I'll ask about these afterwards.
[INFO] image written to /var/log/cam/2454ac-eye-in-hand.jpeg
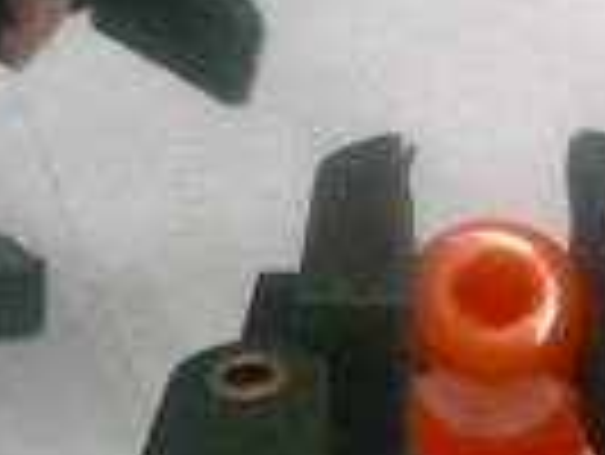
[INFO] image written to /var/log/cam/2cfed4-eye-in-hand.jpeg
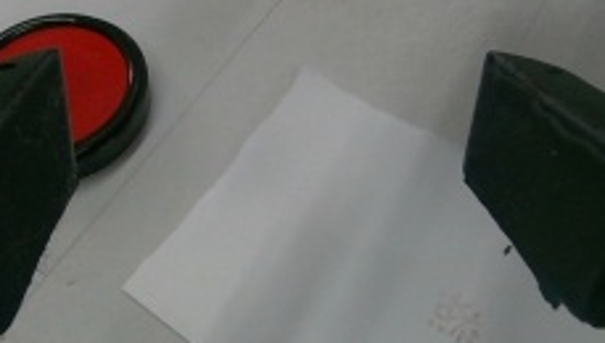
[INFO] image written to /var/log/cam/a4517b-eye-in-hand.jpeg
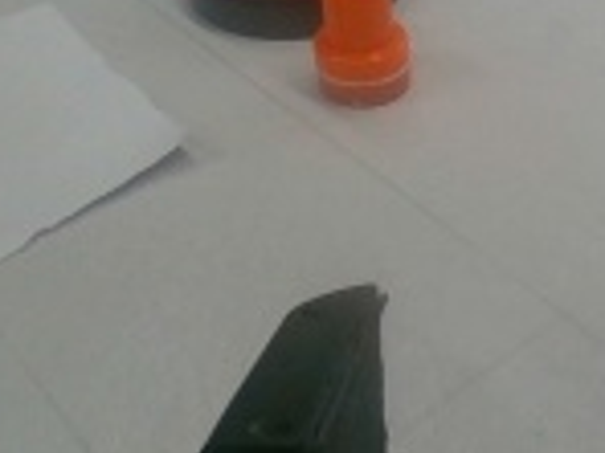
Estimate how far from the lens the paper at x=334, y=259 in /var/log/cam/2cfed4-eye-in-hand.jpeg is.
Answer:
About 7.3 in.
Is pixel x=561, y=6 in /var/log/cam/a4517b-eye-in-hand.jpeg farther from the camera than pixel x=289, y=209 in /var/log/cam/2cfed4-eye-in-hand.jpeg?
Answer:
Yep.
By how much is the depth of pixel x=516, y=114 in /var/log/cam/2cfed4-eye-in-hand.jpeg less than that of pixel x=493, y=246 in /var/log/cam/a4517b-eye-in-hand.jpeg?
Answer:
4.7 in.
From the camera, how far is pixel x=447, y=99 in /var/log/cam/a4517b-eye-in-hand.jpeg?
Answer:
About 9.8 in.
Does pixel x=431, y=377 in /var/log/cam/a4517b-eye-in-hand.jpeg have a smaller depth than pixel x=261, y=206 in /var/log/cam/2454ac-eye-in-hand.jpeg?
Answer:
Yep.
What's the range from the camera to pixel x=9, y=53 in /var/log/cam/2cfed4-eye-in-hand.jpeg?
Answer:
About 7.9 in.
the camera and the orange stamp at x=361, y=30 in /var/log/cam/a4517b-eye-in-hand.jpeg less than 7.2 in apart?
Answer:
Nope.
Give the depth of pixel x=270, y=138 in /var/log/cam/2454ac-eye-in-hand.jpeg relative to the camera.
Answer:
About 14.8 in.
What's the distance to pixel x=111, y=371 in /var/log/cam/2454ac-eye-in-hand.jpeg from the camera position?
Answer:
About 11.6 in.
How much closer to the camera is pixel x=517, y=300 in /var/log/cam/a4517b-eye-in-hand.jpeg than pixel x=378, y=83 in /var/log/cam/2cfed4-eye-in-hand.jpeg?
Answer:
1.2 in.
